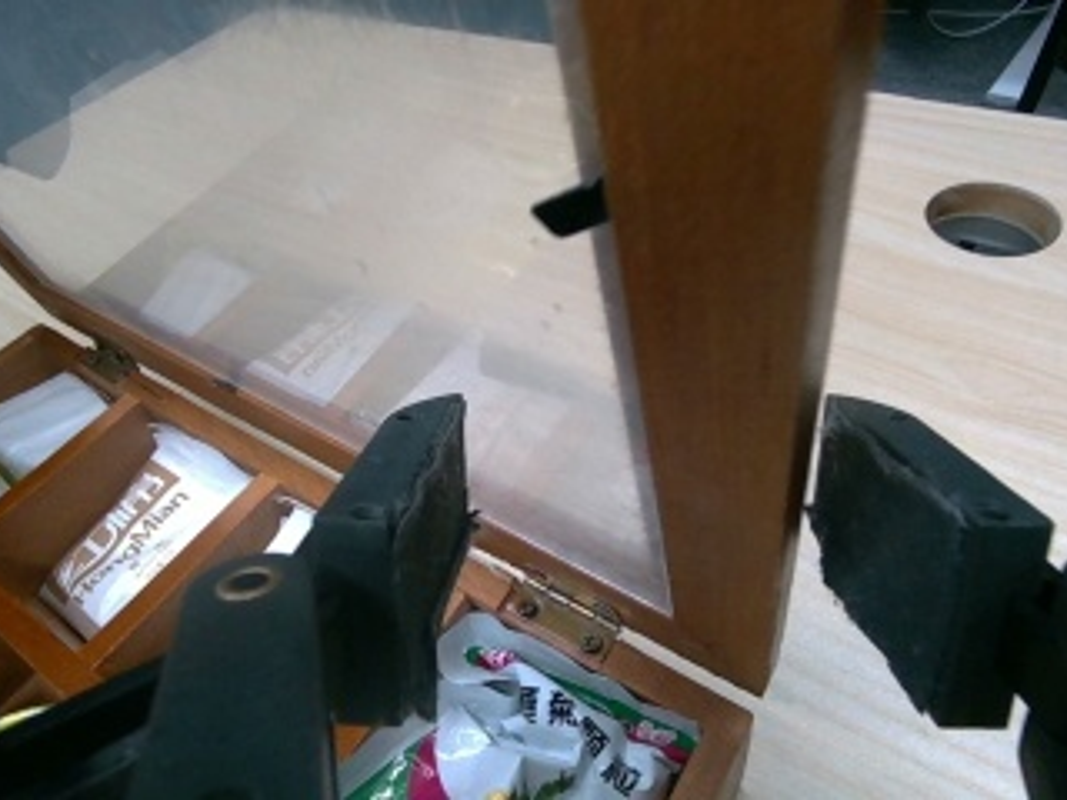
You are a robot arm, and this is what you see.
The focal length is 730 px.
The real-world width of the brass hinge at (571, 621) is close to 1 cm.
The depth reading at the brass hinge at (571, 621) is 15 cm.
